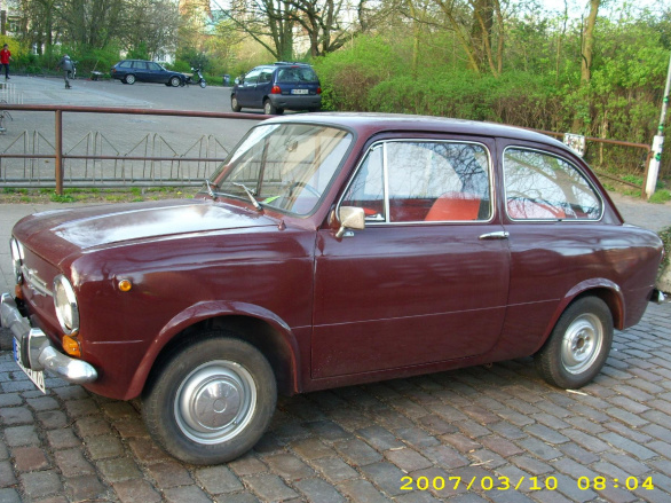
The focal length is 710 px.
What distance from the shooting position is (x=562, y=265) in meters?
4.75

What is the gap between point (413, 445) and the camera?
4.03 m

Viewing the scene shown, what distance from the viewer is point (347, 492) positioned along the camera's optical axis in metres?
3.48

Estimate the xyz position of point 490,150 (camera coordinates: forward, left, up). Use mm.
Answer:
(4645, -1010, 656)

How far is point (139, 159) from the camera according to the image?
10555mm

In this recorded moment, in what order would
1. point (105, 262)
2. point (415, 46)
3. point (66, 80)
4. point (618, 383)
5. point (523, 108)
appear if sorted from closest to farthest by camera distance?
1. point (105, 262)
2. point (618, 383)
3. point (523, 108)
4. point (415, 46)
5. point (66, 80)

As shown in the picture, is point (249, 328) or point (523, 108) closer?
point (249, 328)

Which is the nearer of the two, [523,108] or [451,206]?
[451,206]

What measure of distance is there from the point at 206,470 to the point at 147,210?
1603mm

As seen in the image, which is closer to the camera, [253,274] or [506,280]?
[253,274]

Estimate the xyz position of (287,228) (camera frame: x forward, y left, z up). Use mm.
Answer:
(3863, 258, 124)

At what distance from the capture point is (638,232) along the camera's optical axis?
5.31 meters

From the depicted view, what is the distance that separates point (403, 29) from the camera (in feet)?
70.4

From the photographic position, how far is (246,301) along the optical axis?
3.60 metres

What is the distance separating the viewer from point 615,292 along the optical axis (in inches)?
201

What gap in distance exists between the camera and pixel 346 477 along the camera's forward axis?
363 cm

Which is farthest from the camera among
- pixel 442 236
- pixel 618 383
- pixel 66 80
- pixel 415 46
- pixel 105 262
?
pixel 66 80

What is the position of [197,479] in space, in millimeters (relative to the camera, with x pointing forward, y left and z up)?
(3521, 682, -1127)

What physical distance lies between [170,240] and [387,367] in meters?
1.50

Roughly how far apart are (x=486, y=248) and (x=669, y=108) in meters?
12.7

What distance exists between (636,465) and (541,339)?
1.08 meters

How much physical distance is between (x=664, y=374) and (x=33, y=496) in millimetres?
4546

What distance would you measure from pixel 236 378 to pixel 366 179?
1.34 m
